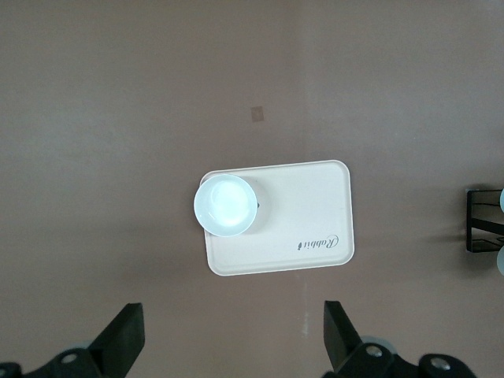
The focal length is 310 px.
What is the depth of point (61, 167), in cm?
62.0
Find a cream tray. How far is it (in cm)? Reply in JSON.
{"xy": [308, 236], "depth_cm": 63.5}
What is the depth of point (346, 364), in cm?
9.9
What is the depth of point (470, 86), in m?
0.611
